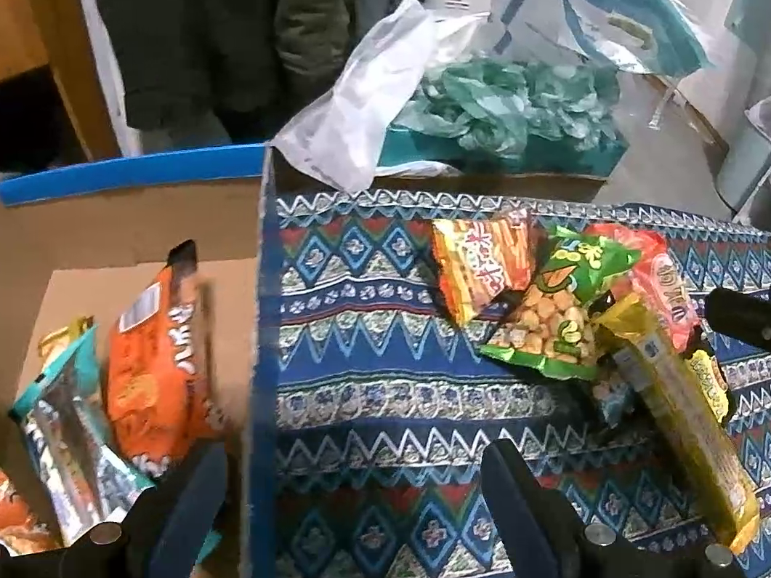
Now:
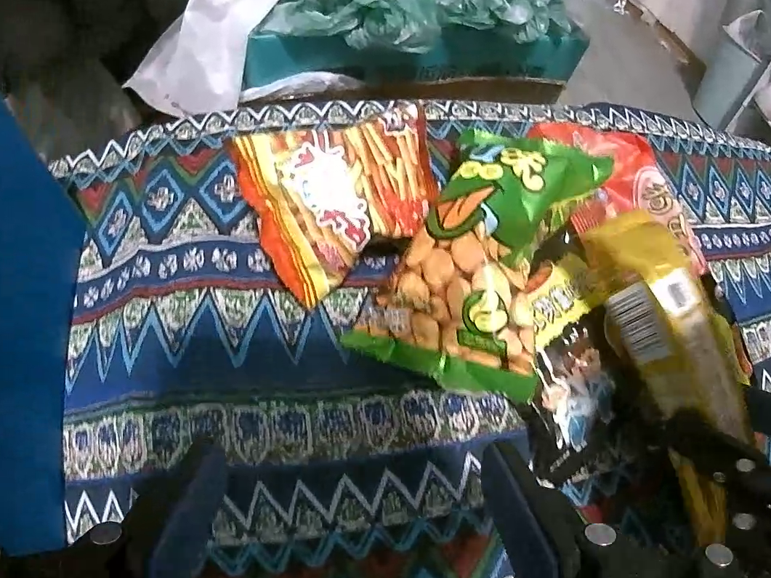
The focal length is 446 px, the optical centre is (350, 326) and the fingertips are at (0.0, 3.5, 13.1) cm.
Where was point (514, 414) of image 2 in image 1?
[575, 402]
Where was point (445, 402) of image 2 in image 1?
[534, 392]
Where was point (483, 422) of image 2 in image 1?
[556, 406]
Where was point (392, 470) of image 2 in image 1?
[506, 429]
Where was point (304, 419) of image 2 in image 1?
[457, 394]
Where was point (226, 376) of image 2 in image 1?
[411, 364]
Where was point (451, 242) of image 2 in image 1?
[552, 294]
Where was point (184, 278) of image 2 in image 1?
[381, 301]
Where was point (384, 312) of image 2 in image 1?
[509, 332]
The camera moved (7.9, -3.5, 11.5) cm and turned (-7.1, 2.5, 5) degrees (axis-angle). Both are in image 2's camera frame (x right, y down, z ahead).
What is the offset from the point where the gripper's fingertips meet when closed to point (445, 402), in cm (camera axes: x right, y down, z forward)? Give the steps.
In image 1: (534, 392)
Lens distortion: small
Without the rotation = (534, 392) rotated by (7.1, -2.5, -5) degrees = (513, 321)
Shift in y = 321 − 402 = -81 px
Pixels from centre = 321 − 326 = -5 px
Depth = (focal length × move down − pixels from centre × move ahead) / shift = (446 × (-3.5) − (-5) × 11.5) / (-81) = (-1561 − (-57.5)) / (-81) = -1503.5 / (-81) = 18.6 cm
Right of the camera = (x − centre x) × depth / focal length = (445 − 350) × 18.6 / 446 = 4.0 cm
Down from the camera = (y − centre y) × depth / focal length = (402 − 326) × 18.6 / 446 = 3.2 cm
From the fingertips = (right, down, depth) − fingertips = (4.0, 3.2, 18.6) − (0.0, 3.5, 13.1) = (4.0, -0.3, 5.5) cm
Between the fingers? no
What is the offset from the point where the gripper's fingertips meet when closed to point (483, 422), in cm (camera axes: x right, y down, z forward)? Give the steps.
In image 1: (556, 406)
Lens distortion: large, but it mostly cancels out here
Without the rotation = (556, 406) rotated by (7.1, -2.5, -5) degrees = (534, 332)
Shift in y = 332 − 422 = -90 px
Pixels from centre = 332 − 326 = 6 px
Depth = (focal length × move down − pixels from centre × move ahead) / shift = (446 × (-3.5) − 6 × 11.5) / (-90) = (-1561 − 69) / (-90) = -1630 / (-90) = 18.1 cm
Right of the camera ≈ 5.6 cm
Down from the camera ≈ 4.1 cm
From the fingertips = (right, down, depth) − fingertips = (5.6, 4.1, 18.1) − (0.0, 3.5, 13.1) = (5.6, 0.6, 5.0) cm
Between the fingers? no
